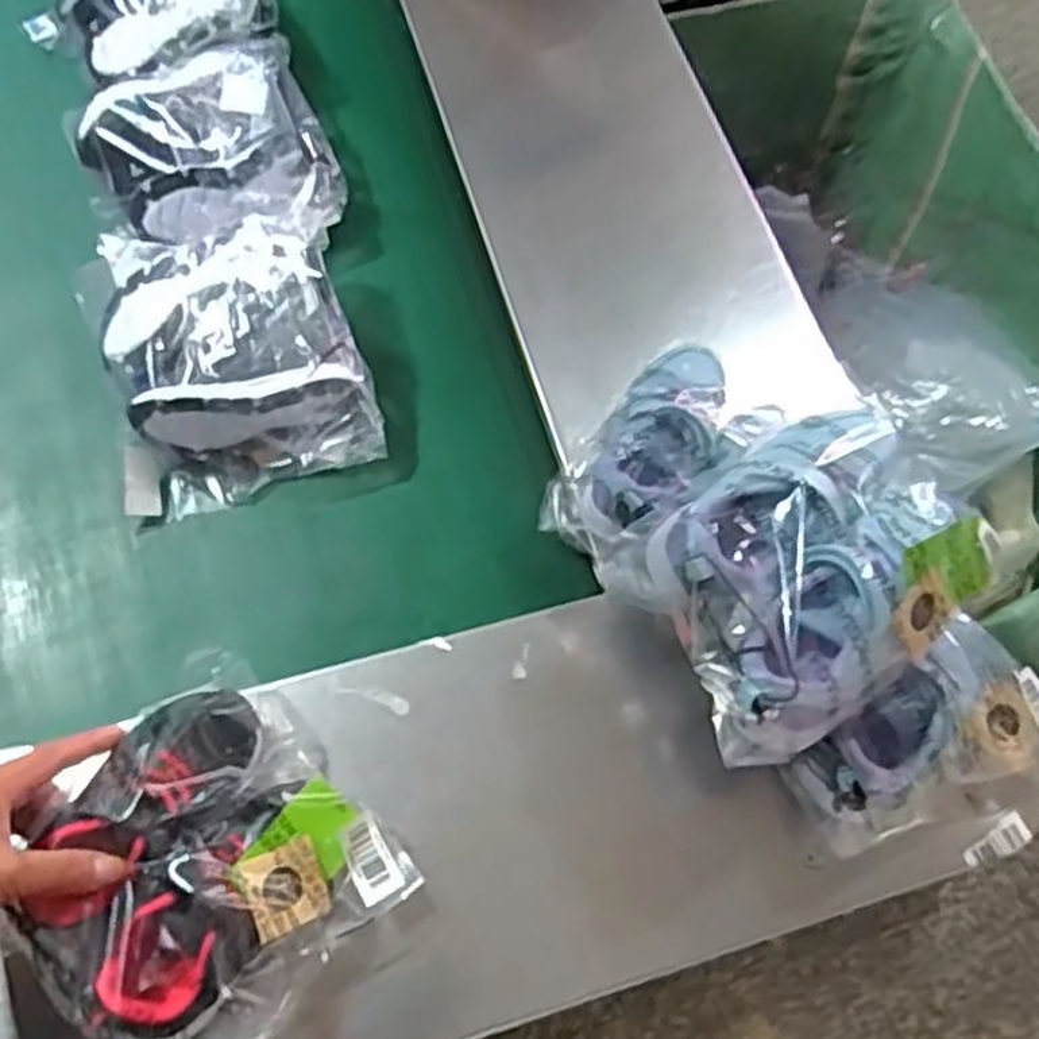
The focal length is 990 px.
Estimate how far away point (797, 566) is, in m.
0.568
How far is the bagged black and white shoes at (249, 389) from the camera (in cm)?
76.8
